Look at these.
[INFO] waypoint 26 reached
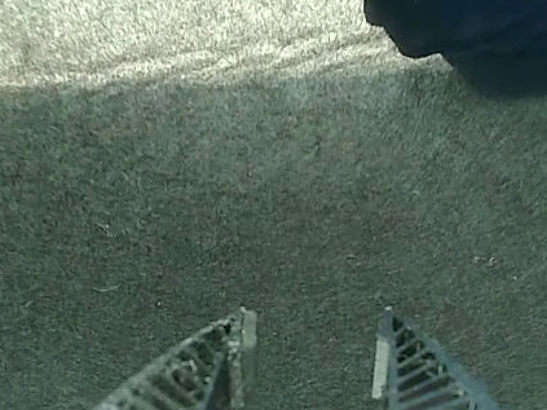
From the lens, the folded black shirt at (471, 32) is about 21.8 centimetres away.
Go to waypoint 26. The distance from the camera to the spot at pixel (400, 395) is 10.4 centimetres.
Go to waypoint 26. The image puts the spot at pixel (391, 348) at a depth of 11.9 centimetres.
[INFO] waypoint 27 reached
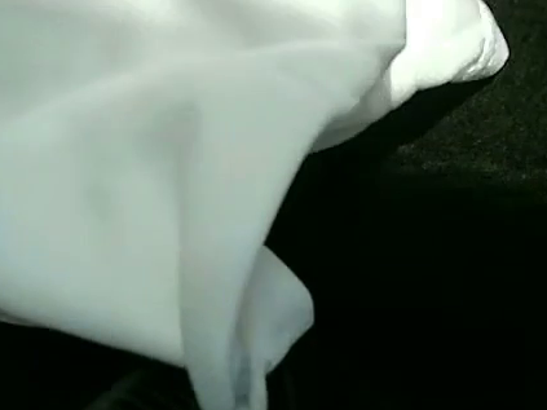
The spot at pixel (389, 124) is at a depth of 16.7 centimetres.
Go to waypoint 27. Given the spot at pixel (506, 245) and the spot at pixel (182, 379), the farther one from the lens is the spot at pixel (506, 245).
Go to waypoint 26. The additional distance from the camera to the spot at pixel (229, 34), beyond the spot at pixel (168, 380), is 11.7 centimetres.
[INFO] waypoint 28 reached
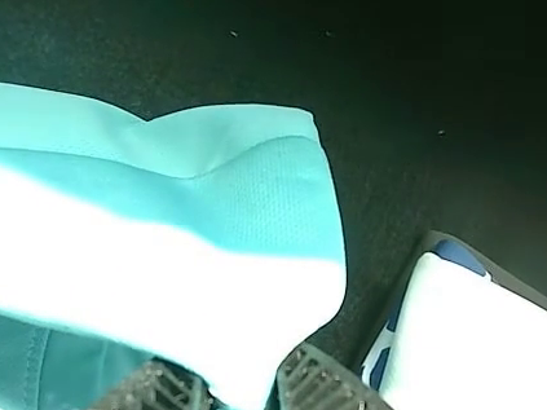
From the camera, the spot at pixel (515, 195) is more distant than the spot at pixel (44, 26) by 4.4 centimetres.
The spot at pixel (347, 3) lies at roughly 24.3 centimetres from the camera.
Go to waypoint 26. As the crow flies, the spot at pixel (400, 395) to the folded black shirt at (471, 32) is 15.7 centimetres.
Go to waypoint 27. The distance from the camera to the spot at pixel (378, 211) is 17.3 centimetres.
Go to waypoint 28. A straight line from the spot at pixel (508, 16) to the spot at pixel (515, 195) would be 8.0 centimetres long.
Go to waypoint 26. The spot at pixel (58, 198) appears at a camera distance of 22.7 centimetres.
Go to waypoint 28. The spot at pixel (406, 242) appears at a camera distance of 23.7 centimetres.
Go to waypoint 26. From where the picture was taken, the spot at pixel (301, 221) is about 22.4 centimetres away.
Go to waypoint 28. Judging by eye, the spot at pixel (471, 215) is 24.7 centimetres from the camera.
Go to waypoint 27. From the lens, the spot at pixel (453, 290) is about 17.7 centimetres away.
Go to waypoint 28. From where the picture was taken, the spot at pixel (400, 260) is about 23.5 centimetres away.
